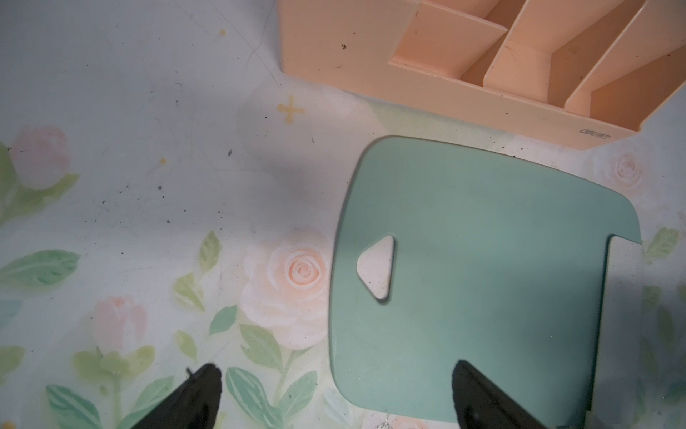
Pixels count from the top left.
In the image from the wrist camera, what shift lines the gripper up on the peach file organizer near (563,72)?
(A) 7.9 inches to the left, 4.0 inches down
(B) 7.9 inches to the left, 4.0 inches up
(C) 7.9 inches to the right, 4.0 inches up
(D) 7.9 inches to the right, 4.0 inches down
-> C
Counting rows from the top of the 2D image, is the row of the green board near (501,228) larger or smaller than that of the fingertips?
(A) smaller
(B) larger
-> A
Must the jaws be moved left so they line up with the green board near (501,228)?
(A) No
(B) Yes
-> A
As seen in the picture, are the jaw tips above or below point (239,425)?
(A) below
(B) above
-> B
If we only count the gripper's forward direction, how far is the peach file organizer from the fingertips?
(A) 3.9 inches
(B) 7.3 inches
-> B
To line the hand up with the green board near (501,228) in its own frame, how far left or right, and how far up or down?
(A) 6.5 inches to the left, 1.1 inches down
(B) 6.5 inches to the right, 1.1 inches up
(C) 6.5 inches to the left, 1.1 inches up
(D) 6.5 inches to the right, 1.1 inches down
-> D
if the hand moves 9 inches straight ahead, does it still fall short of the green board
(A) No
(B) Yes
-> A
